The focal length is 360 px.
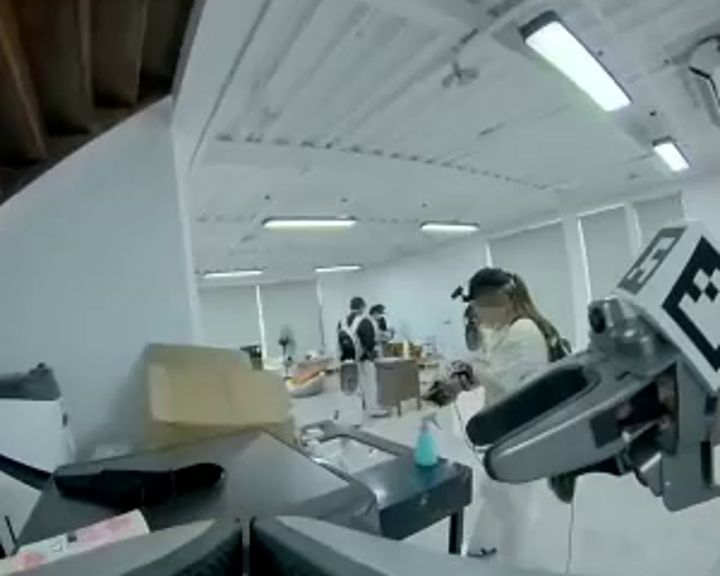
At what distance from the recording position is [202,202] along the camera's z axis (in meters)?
3.62

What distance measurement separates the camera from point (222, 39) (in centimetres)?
135.2

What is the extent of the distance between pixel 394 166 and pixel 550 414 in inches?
143.60

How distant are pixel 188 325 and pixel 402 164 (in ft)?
8.68

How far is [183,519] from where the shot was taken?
44.5cm

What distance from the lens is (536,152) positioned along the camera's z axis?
368.7cm

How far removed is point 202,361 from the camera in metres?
1.41

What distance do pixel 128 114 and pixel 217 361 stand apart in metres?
1.37

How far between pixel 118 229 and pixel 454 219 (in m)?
5.00

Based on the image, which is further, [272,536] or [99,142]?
[99,142]

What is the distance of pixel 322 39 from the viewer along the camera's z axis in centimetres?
182.7

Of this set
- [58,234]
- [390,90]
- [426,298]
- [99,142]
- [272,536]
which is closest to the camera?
[272,536]

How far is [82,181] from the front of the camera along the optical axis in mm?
1421

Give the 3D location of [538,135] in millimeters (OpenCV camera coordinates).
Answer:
(1667, -1382, 3329)

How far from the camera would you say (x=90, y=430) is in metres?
1.30

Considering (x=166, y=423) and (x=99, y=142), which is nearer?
(x=166, y=423)

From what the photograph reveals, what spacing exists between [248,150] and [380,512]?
2630mm

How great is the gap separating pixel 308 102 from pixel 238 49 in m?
0.97

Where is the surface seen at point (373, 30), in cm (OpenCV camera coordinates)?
(14.7, -137.0, 183.4)

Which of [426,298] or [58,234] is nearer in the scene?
[58,234]

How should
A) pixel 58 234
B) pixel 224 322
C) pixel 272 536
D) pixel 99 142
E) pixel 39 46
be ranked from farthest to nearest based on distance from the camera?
pixel 224 322 → pixel 99 142 → pixel 58 234 → pixel 39 46 → pixel 272 536

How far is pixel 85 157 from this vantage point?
4.710ft

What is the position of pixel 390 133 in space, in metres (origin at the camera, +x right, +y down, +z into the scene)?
(0.283, -1.261, 3.022)
